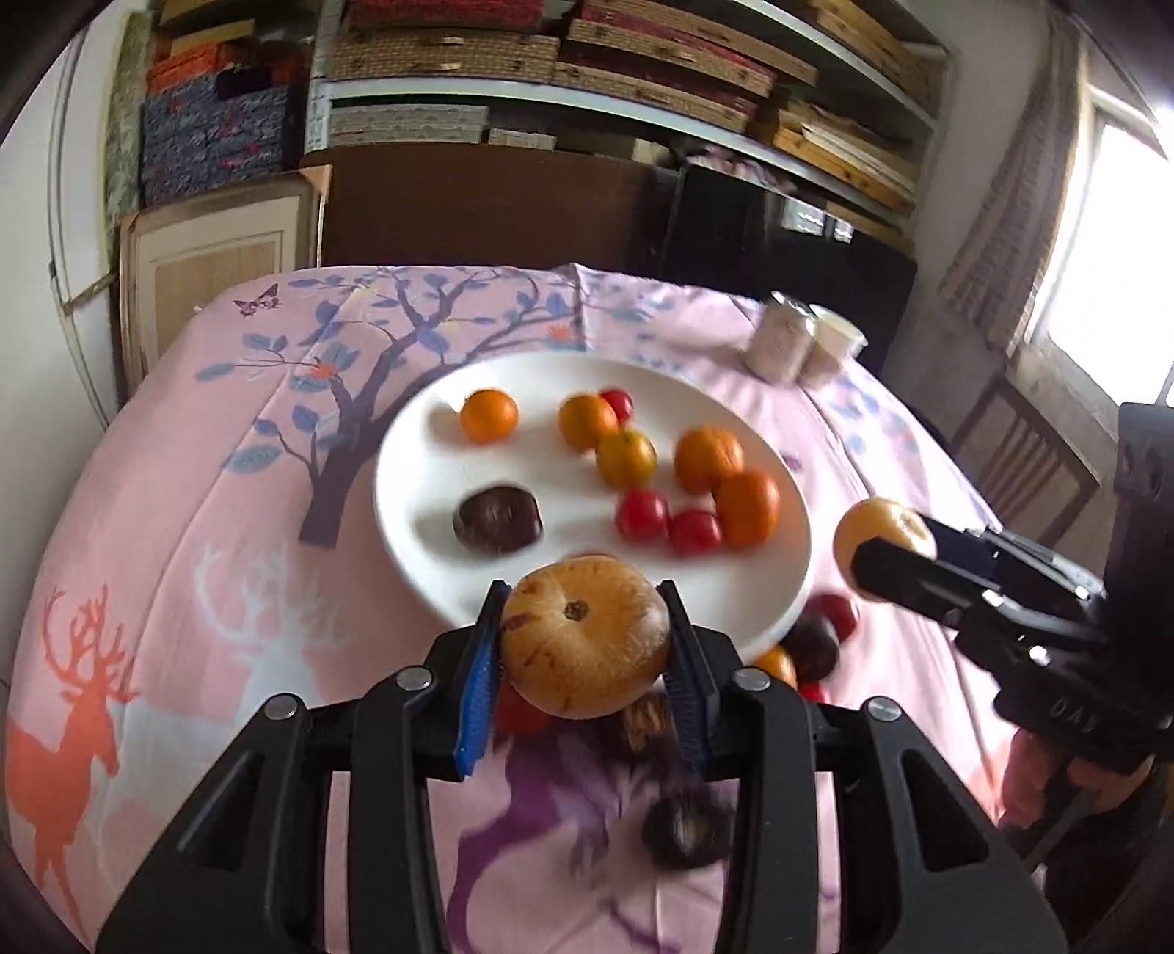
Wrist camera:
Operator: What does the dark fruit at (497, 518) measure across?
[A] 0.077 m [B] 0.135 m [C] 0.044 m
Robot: C
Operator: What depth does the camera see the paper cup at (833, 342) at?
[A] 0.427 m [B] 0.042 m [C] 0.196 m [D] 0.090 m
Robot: A
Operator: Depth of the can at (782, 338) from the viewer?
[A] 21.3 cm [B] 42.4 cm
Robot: B
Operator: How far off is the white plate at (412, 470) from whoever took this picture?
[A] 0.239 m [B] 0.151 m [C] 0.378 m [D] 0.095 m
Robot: A
